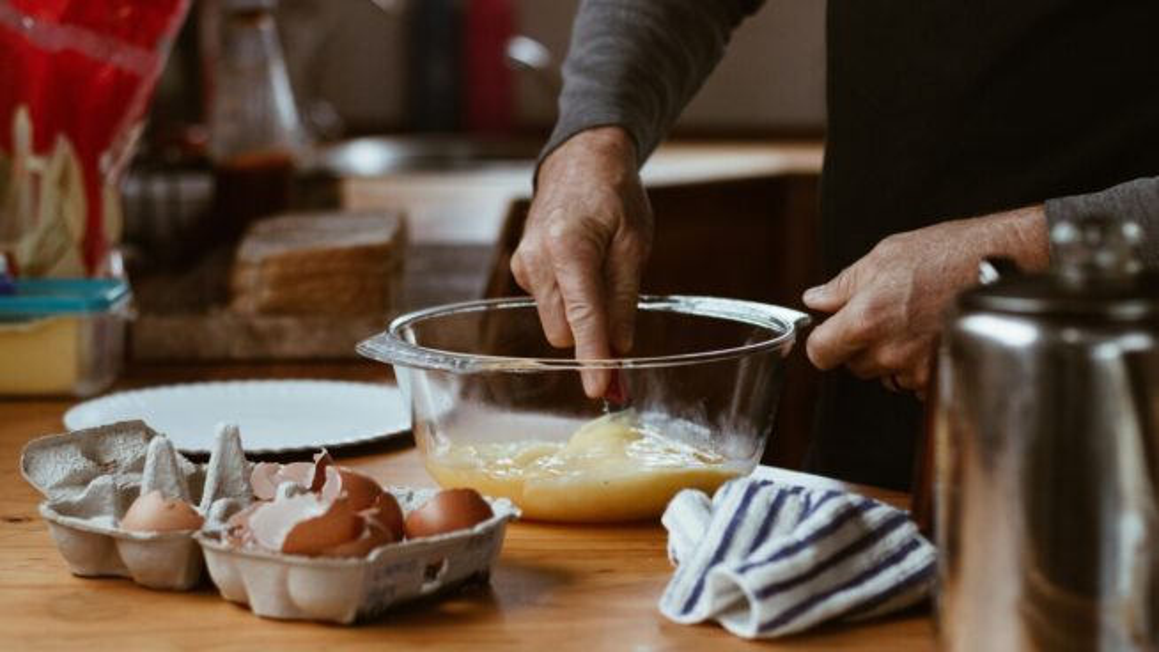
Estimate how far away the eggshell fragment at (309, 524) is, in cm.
109.3
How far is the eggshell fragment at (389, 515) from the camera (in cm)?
113.2
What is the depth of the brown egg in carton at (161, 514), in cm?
115.6
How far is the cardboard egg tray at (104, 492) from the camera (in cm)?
121.6
